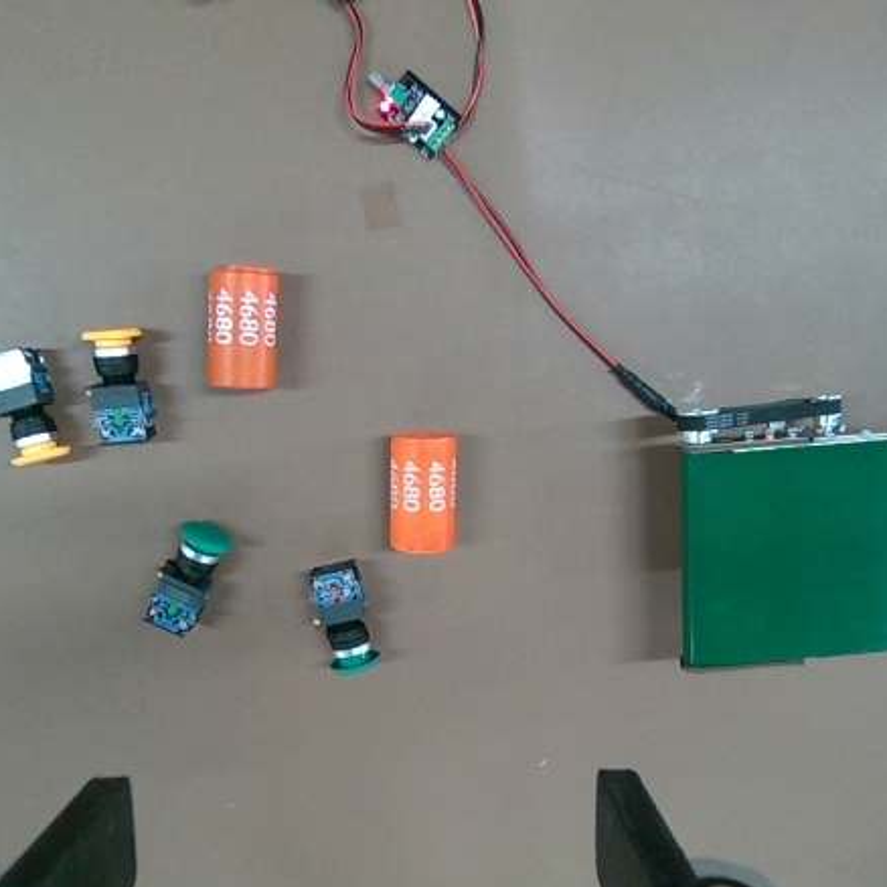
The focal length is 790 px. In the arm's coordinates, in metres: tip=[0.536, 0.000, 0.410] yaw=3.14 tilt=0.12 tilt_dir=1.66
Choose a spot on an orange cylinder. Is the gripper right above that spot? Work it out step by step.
Orange cylinder: pixel (424, 456)
Where the gripper would land: (397, 473)
Gap right in the picture ≈ 0.019 m
Gap up in the picture ≈ 0.012 m
Picture right, in the arm's axes = (cos(yaw), sin(yaw)) = (cos(3.14), sin(3.14)) = (-1.000, 0.002)
Picture up, in the arm's axes = (-sin(yaw), cos(yaw)) = (-0.002, -1.000)
Move = gap right · picture right + gap up · picture up = 0.019 · (-1.000, 0.002) + 0.012 · (-0.002, -1.000) = (-0.019, -0.012) m
Target = tip + move = (0.536, 0.000) + (-0.019, -0.012) = (0.517, -0.012) m
Length of the move = √((-0.019)² + (-0.012)²) = 0.022 m
Lined up (within 0.02 m)? 0.022 ≥ 0.02, so no
